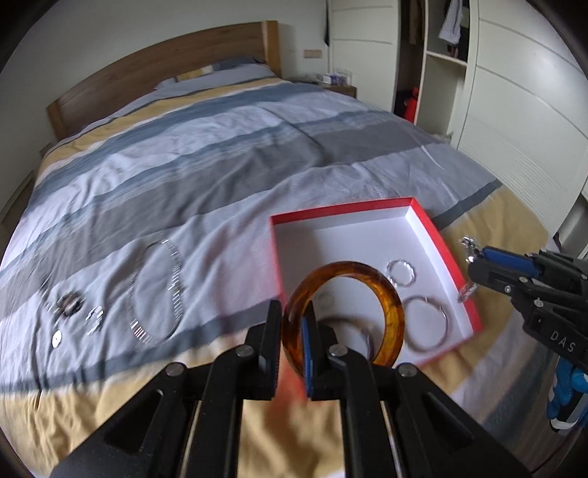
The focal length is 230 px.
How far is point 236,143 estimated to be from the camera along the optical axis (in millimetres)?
499

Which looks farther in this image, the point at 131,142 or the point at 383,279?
the point at 131,142

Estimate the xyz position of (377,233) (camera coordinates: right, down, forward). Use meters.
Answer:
(0.114, -0.008, 0.297)

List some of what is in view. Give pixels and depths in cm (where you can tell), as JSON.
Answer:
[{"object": "red box", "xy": [436, 239], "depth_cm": 25.4}, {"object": "amber bangle", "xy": [391, 313]}, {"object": "thin silver necklace", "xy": [157, 294]}]

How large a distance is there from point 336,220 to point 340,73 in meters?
1.890

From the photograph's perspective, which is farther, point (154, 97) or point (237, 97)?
point (154, 97)

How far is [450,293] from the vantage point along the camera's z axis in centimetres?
23.0

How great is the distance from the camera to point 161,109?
91.2 centimetres

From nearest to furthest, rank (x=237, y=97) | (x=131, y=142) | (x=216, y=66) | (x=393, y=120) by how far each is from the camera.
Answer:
(x=393, y=120), (x=131, y=142), (x=237, y=97), (x=216, y=66)

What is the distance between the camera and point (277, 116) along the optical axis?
0.608m

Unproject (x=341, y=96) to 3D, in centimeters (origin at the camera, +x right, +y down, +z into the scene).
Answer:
(19.3, -57.7, 77.9)

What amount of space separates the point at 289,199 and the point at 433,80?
1.507 metres

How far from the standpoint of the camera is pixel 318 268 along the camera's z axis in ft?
0.399

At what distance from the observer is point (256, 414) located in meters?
0.157

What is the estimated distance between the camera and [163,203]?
0.365m

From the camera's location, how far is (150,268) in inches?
10.74

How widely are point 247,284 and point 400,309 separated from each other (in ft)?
0.590

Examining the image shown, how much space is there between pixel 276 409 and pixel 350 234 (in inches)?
8.96
